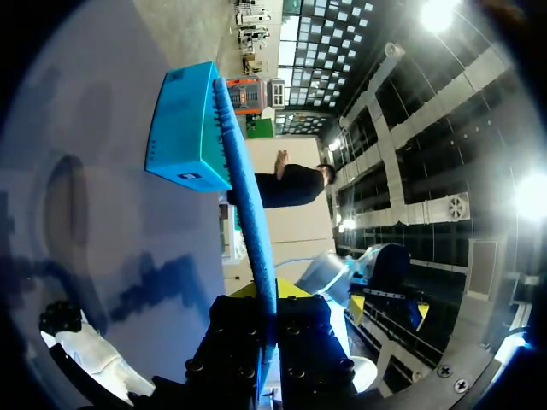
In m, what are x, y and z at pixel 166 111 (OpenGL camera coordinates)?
(-0.248, 0.229, -0.324)

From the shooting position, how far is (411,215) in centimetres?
498.8

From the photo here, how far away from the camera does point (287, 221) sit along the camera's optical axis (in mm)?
2341

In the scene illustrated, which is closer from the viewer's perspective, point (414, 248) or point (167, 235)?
point (167, 235)

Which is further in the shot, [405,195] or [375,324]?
[375,324]

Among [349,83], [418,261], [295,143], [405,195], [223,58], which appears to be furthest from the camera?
[349,83]

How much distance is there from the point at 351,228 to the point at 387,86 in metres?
6.914

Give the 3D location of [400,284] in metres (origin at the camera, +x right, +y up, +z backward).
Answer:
(0.219, -0.129, -0.231)

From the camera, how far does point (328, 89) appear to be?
25.113 feet

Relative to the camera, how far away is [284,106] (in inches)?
127.16

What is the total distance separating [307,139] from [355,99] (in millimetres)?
7236

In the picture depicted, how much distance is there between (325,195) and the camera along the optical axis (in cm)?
246.8

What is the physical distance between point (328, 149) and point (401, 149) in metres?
4.703

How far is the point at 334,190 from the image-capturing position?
914.4cm

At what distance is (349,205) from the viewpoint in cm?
847.1

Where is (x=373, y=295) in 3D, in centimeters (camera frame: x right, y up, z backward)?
(17.3, -14.6, -24.7)

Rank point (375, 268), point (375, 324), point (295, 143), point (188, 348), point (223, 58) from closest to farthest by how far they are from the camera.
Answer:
point (375, 268)
point (188, 348)
point (295, 143)
point (223, 58)
point (375, 324)

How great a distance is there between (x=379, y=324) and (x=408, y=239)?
4083 millimetres

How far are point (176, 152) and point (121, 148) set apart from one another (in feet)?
0.394

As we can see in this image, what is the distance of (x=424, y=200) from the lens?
14.707ft

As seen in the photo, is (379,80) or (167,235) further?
(379,80)

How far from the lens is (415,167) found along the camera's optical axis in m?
4.711

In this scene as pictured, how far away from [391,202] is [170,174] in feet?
24.153
